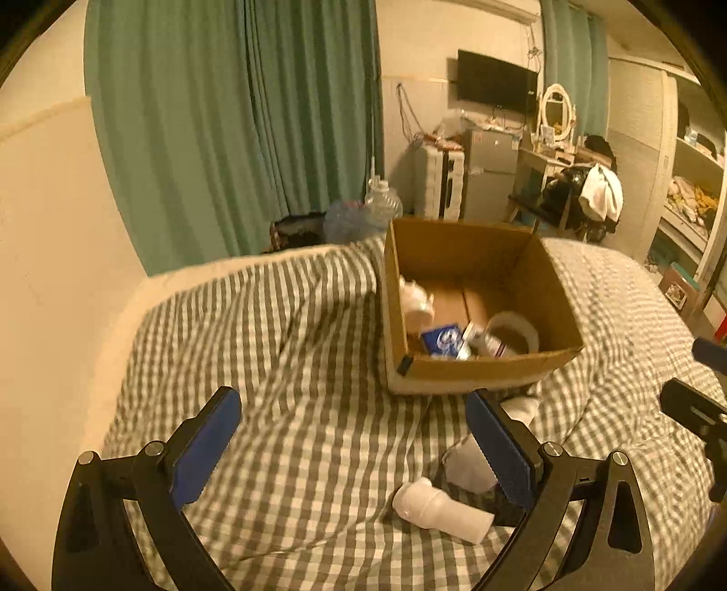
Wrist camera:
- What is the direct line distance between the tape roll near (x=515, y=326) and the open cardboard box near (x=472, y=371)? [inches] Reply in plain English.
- Measured point to point, the tape roll near (x=515, y=326) and the open cardboard box near (x=472, y=371) are 5.4 inches apart.
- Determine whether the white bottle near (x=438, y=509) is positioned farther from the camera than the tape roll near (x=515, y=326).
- no
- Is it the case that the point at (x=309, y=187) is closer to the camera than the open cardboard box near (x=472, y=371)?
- no
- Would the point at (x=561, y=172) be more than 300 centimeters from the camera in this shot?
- no
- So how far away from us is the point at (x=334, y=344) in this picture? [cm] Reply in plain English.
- The distance from the camera to the point at (x=334, y=344) is 33.6 centimeters.
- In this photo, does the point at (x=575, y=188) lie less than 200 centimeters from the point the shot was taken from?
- yes
